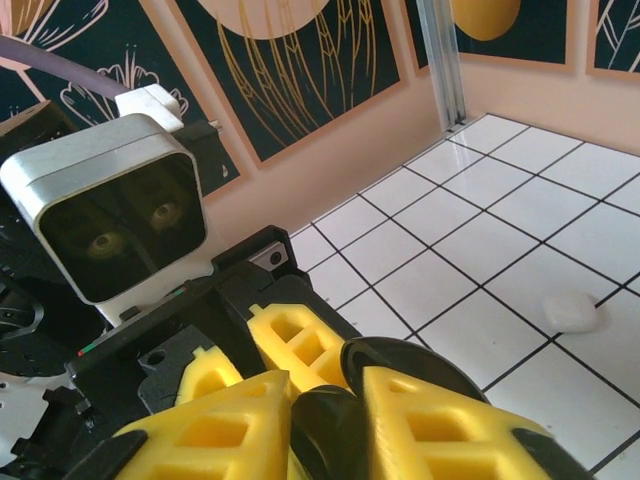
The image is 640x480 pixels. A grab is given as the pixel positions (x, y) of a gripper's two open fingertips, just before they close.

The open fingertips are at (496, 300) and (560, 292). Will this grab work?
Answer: No

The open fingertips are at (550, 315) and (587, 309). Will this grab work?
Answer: No

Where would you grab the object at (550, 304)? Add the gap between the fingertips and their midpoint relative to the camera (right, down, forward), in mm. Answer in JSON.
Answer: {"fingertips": [[534, 316], [604, 308]], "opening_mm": 66, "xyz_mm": [262, 72, 412]}

